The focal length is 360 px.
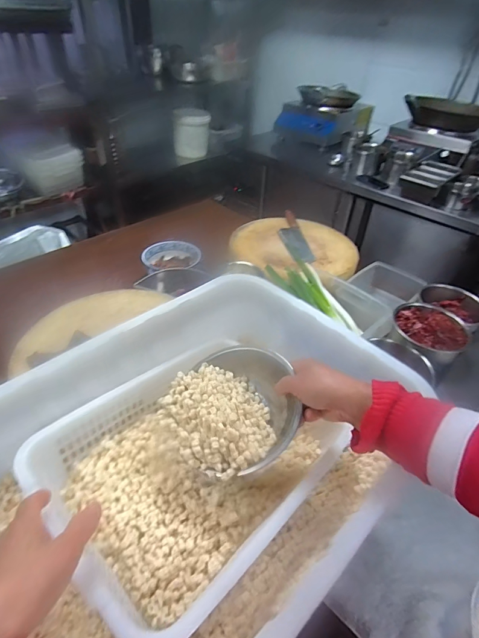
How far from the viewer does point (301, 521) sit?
453mm

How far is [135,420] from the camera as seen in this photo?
0.524 m

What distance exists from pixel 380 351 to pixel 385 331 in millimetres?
424

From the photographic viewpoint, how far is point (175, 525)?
415 mm

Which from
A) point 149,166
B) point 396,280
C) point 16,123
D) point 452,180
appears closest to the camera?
point 396,280

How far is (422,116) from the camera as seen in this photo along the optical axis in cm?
190.7

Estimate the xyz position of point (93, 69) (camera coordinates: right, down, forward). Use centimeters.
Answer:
(-86.2, -147.9, 213.0)

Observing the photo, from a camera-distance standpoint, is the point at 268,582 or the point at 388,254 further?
the point at 388,254

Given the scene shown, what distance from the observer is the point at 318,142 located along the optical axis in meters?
2.382

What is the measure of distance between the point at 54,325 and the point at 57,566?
66.2 cm

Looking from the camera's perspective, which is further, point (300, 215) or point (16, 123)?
point (300, 215)

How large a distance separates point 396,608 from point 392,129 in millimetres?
2226

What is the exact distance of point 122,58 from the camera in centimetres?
232.9

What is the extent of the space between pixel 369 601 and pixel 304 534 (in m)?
0.188

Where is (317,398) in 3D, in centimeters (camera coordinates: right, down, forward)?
(8.4, 8.6, 39.3)

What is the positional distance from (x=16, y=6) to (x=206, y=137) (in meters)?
1.459

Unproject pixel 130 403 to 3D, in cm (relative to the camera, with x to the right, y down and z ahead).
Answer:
(-15.6, 12.0, 51.5)

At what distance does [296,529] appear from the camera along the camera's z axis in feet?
1.455

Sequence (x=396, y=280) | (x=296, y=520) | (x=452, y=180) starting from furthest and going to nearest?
(x=452, y=180), (x=396, y=280), (x=296, y=520)

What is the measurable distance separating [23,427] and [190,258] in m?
0.782

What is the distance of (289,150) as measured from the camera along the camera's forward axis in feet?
8.635

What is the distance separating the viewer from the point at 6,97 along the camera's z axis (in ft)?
5.715

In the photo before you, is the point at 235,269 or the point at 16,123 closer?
the point at 235,269
